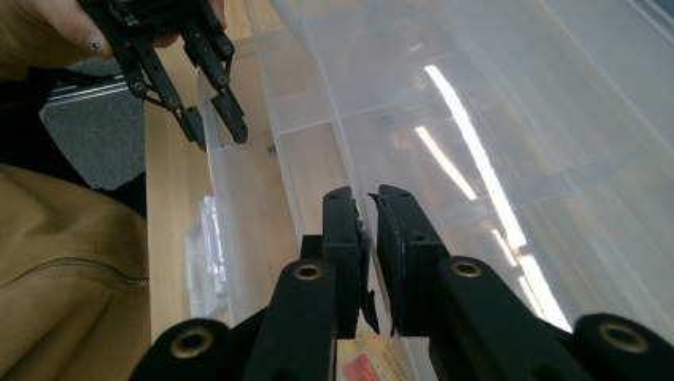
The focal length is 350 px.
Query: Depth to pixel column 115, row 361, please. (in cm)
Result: 26.7 centimeters or so.
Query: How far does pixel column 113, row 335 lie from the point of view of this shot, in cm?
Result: Roughly 27.7 centimeters.
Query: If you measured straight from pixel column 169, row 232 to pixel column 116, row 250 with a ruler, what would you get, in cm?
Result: That's roughly 4.6 centimeters.
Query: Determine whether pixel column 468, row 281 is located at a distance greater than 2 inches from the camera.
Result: yes
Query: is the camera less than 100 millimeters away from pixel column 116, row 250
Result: no
